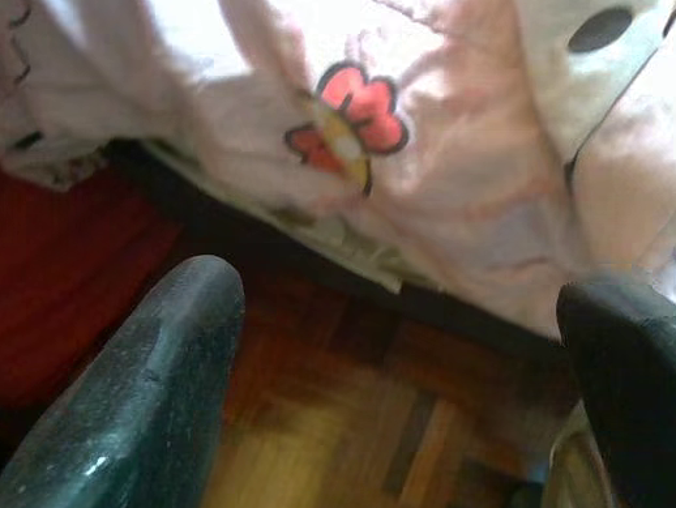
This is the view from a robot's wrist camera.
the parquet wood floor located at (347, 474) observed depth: 0.615 m
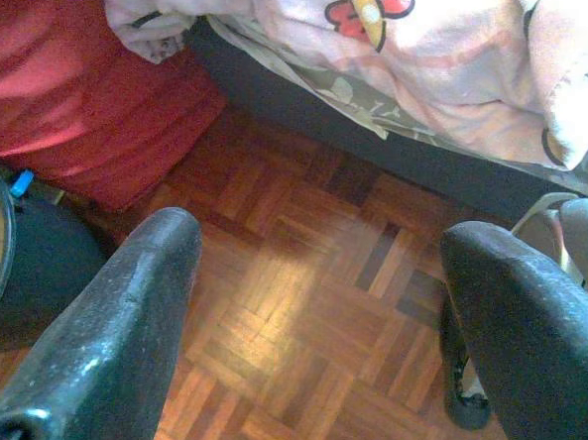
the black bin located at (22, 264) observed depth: 0.511 m
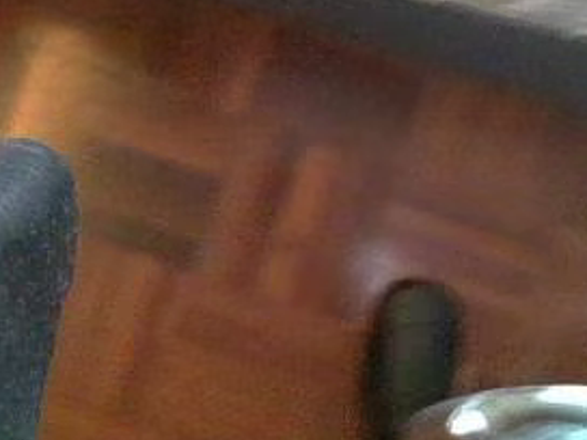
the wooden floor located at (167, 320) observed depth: 0.702 m
